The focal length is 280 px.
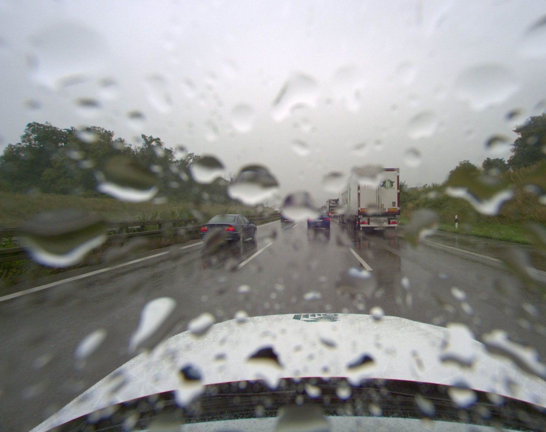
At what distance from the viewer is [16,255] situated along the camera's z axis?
7493 millimetres

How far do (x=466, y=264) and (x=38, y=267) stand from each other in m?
11.4

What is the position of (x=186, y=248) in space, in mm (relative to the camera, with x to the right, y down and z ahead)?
(-3548, 1327, 12518)

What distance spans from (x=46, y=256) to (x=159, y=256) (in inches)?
117

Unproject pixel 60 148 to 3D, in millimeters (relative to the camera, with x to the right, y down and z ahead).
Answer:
(-50089, -16078, 74637)

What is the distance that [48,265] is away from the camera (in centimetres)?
899

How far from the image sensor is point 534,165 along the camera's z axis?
66.6 feet

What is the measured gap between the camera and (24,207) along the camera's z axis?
3868cm

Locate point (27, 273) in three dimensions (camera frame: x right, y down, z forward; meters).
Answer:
(-5.94, 1.38, 7.85)

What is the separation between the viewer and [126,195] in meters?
66.0

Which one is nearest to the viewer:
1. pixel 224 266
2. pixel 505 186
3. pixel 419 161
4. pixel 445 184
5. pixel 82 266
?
pixel 82 266

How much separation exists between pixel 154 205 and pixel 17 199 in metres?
28.5

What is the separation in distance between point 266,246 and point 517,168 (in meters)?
24.1

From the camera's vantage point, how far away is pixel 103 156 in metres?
70.1

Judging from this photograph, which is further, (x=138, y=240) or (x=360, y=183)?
(x=360, y=183)

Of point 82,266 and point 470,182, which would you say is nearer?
point 82,266

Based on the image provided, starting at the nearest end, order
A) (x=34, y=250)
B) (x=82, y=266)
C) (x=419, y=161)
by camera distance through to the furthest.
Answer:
(x=34, y=250)
(x=82, y=266)
(x=419, y=161)

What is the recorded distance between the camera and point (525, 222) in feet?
46.6

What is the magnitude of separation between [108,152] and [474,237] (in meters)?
77.3

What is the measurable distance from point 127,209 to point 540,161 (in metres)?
60.4

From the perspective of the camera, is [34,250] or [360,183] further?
[360,183]

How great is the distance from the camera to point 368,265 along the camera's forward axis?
7.21 meters

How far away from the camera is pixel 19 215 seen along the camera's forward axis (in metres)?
35.7
